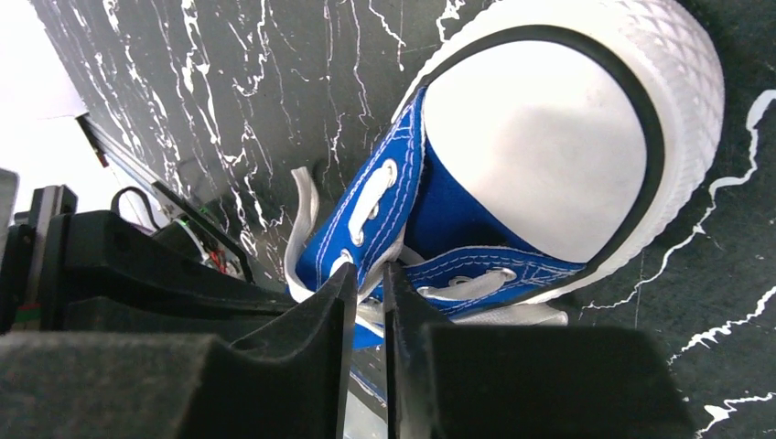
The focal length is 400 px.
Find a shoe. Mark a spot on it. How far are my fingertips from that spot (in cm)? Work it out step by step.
Where the fingertips would meet: at (367, 270), depth ≈ 14.9 cm
Shoe: at (537, 165), depth ≈ 9.8 cm
Forward = object depth - fingertip depth = 9.8 - 14.9 = -5.1 cm
Right of the fingertips ≈ 4.5 cm
Down from the fingertips ≈ -3.2 cm
Distance = sqrt(forward^2 + right^2 + down^2) = sqrt((-5.1)^2 + 4.5^2 + (-3.2)^2) = 7.5 cm
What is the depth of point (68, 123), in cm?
59.2
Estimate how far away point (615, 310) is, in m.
0.156
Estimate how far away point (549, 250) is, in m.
0.112
